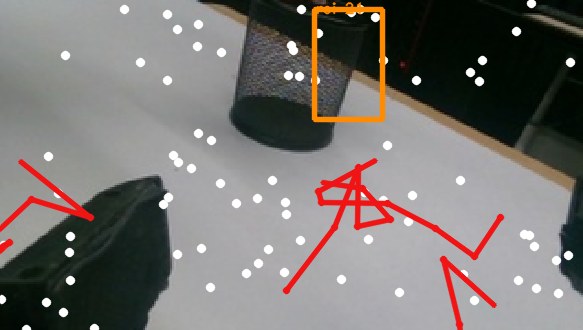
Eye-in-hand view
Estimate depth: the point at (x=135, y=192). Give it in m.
0.082 m

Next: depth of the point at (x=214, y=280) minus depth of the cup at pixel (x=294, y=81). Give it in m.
-0.097 m

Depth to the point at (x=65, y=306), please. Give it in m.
0.059 m

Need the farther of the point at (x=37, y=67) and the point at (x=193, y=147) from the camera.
the point at (x=37, y=67)

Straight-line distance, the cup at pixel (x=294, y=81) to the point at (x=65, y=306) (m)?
0.250 m

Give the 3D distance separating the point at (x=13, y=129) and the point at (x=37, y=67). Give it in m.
0.096 m

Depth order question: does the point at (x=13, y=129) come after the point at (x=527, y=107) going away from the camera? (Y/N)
N

